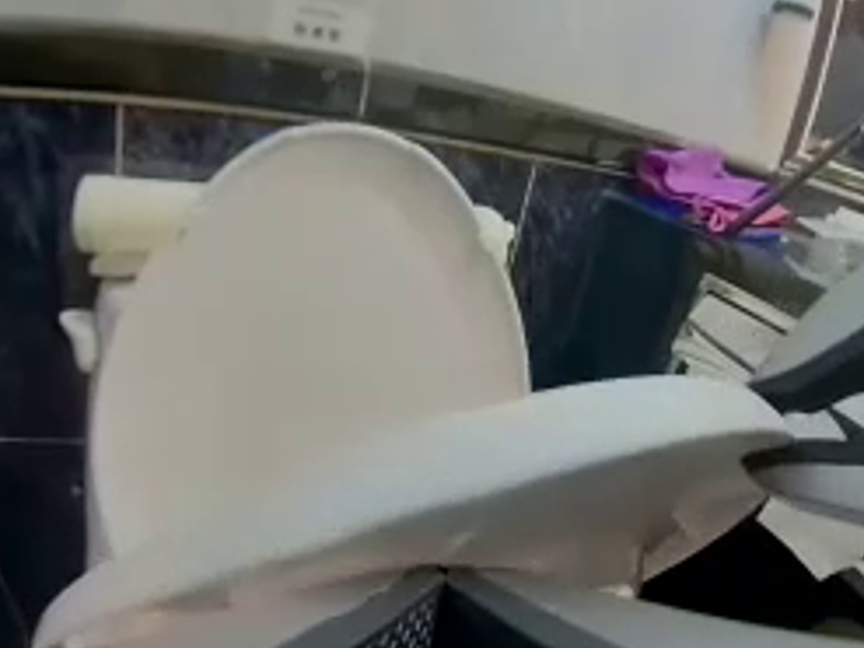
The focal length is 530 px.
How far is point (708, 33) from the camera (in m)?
0.641
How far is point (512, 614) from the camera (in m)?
0.085
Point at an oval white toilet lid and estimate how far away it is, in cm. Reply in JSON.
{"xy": [327, 306], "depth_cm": 39.1}
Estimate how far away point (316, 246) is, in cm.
37.9
